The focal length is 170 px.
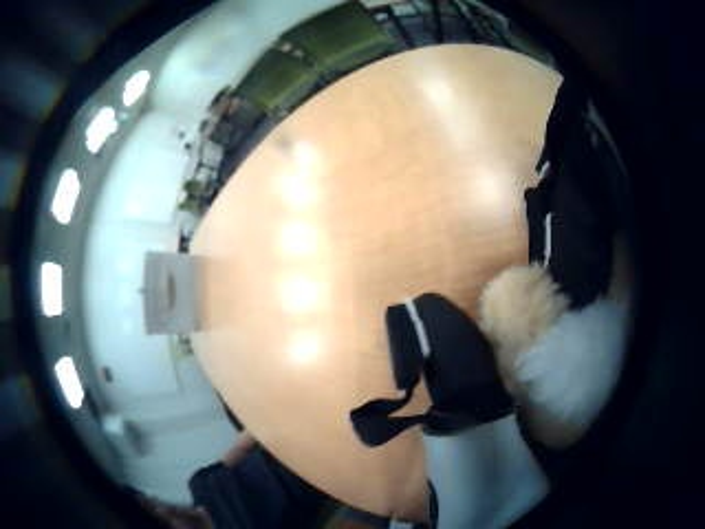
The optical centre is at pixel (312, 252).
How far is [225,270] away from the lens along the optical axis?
0.796 ft

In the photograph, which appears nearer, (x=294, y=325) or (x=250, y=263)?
(x=294, y=325)

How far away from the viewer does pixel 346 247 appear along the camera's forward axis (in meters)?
0.11

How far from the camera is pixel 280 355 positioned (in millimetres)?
144

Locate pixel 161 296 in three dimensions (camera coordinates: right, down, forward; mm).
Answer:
(-398, 113, 345)

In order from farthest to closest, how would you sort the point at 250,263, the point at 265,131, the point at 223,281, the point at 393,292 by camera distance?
the point at 265,131
the point at 223,281
the point at 250,263
the point at 393,292

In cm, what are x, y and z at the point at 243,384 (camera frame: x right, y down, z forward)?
(-10.0, 18.8, 19.3)

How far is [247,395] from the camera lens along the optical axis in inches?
7.32

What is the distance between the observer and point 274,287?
15.7cm

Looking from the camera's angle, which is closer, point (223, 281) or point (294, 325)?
point (294, 325)

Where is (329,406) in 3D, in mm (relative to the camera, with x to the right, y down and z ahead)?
(12, 120, 103)

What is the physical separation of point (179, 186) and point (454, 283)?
4.00 metres

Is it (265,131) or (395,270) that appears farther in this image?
(265,131)

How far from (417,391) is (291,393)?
114 millimetres

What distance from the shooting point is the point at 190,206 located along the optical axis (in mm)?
2630

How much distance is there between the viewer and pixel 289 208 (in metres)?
0.15

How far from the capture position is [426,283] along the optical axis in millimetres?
75

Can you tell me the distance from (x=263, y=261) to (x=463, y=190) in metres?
0.17

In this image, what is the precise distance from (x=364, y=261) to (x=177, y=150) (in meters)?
4.57

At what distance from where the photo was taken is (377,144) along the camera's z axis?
0.10m

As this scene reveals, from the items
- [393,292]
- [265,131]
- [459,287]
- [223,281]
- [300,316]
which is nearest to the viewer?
[459,287]

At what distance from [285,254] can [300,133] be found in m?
0.12
